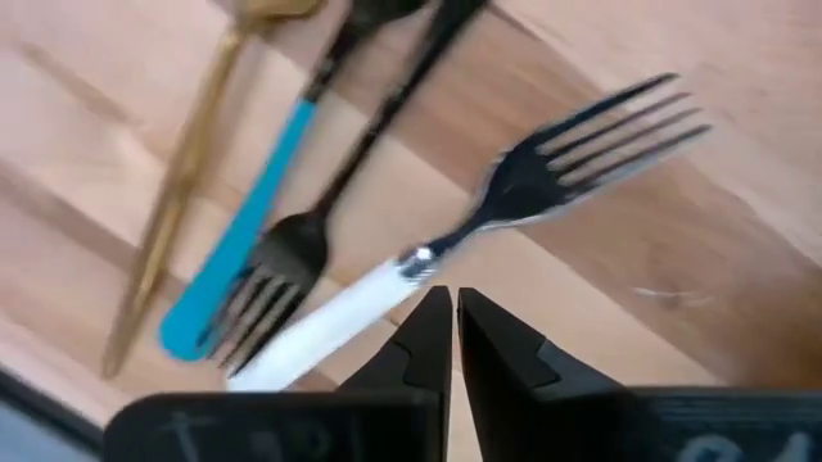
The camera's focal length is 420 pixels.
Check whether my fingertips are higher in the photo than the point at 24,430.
yes
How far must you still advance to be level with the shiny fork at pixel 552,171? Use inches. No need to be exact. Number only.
1
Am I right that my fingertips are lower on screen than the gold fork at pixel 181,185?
yes
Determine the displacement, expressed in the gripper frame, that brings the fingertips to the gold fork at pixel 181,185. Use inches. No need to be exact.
left by 4 / up by 1 / forward by 2
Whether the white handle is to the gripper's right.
no
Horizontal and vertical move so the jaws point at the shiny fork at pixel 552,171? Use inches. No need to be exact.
right by 1 / up by 1
